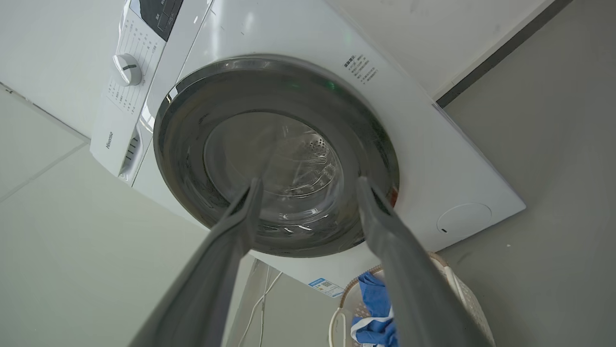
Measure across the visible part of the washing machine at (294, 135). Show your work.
Physical size ≈ 81.7 cm
Edge pixels: (120, 23), (457, 241)
Size in pixels = √((457 - 120)² + (241 - 23)²) = 401 px
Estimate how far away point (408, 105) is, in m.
0.390
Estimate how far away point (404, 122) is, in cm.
40.7
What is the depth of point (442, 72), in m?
0.896
